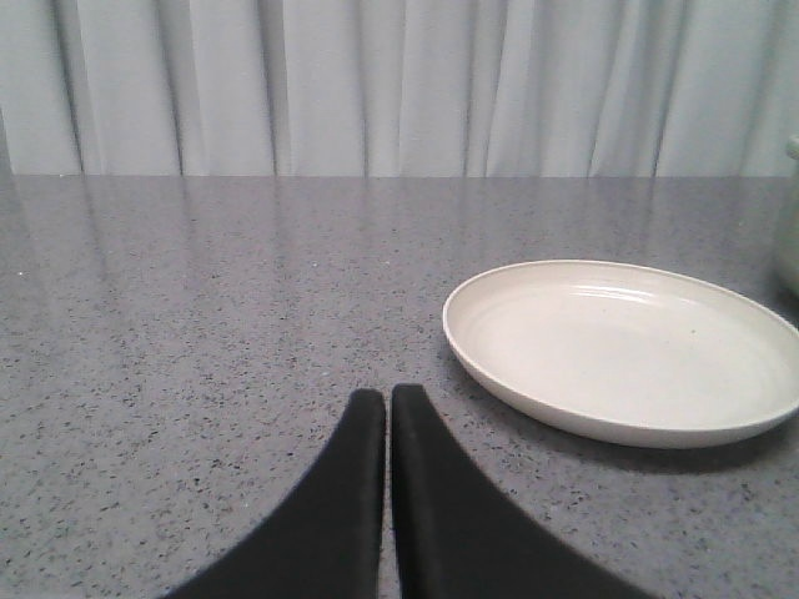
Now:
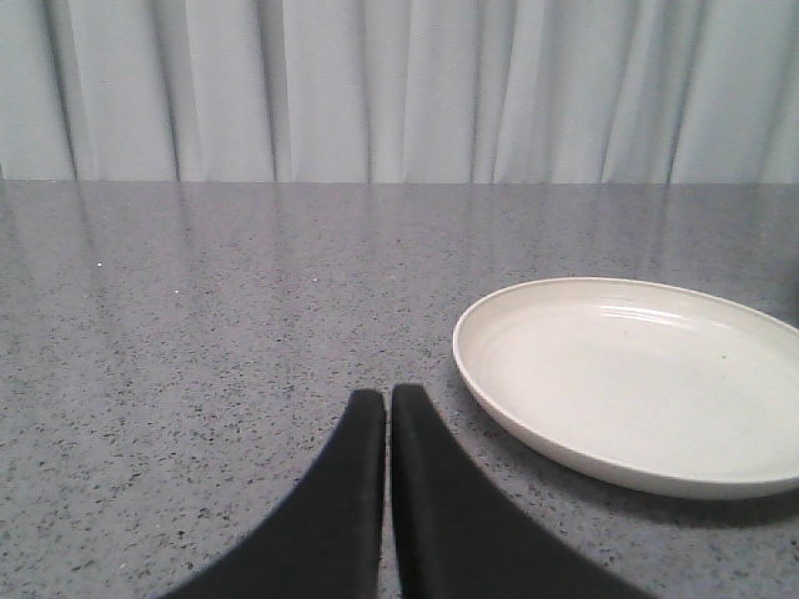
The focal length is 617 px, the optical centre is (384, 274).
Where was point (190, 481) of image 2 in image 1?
[203, 437]
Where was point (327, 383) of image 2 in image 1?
[327, 355]
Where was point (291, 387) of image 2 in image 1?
[294, 359]
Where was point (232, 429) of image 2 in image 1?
[241, 394]
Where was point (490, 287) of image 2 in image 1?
[479, 271]
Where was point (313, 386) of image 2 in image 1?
[315, 357]
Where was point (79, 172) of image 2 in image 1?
[86, 167]
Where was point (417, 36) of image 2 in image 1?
[412, 36]
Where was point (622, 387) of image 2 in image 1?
[597, 356]
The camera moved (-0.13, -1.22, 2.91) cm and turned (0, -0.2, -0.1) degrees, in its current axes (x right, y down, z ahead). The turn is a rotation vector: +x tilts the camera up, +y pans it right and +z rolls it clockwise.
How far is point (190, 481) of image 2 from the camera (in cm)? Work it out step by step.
In image 1: (203, 437)
Lens distortion: small
With the camera's turn undone = (203, 437) rotated by (0, 0.2, 0.1) degrees = (205, 437)
Shift in y = 437 - 481 = -44 px
Pixels from centre = 437 - 274 = 163 px
Depth = (focal length * move down - pixels from centre * move ahead) / shift = (617 * (-1.22) - 163 * 2.91) / (-44) = (-752.74 - 474.33) / (-44) = -1227.07 / (-44) = 27.9 cm
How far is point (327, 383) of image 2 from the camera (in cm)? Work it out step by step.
In image 1: (327, 355)
Lens distortion: small
With the camera's turn undone = (327, 355) rotated by (0, 0.2, 0.1) degrees = (329, 355)
Shift in y = 355 - 383 = -28 px
Pixels from centre = 355 - 274 = 81 px
Depth = (focal length * move down - pixels from centre * move ahead) / shift = (617 * (-1.22) - 81 * 2.91) / (-28) = (-752.74 - 235.71) / (-28) = -988.45 / (-28) = 35.3 cm
